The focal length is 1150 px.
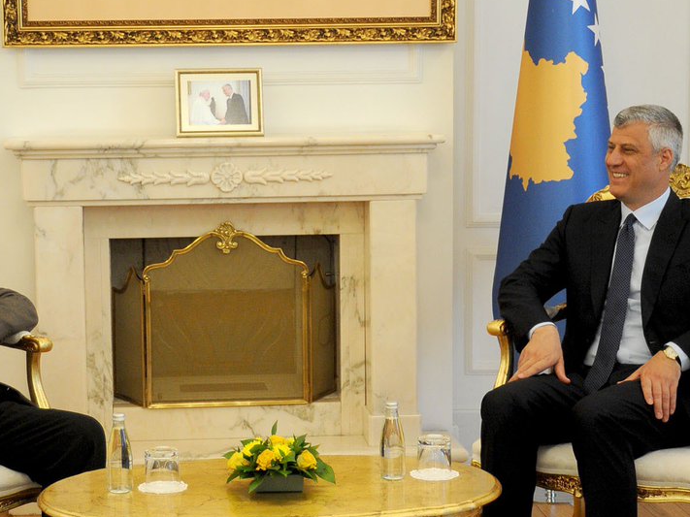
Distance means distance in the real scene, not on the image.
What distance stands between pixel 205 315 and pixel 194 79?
924mm

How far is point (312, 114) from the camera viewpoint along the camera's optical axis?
4.36m

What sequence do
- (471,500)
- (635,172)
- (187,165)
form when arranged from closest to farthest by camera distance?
(471,500) < (635,172) < (187,165)

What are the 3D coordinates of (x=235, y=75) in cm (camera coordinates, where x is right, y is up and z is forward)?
(-41, 68, 425)

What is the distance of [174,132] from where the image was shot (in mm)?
4267

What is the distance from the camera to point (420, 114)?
4394 millimetres

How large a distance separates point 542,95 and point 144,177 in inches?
56.7

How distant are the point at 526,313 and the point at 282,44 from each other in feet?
5.03

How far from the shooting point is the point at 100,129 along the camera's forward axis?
424 cm

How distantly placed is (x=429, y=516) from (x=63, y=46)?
2425 millimetres

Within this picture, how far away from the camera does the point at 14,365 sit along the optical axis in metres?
4.28

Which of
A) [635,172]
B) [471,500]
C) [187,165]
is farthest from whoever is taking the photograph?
[187,165]

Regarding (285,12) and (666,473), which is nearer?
(666,473)

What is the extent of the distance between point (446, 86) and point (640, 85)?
2.79ft

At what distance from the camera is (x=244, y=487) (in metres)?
2.73

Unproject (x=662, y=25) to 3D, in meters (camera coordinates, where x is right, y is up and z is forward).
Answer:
(1.26, 0.93, 4.67)

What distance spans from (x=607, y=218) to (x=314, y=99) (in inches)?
54.0

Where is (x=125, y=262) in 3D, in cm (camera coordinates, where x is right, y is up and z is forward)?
(-85, -2, 441)

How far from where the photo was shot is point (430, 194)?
4.46m

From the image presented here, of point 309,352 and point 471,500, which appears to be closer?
point 471,500

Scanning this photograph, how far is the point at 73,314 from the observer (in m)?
4.14

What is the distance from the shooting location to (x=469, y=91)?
183 inches

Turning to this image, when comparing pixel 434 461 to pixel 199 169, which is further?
pixel 199 169
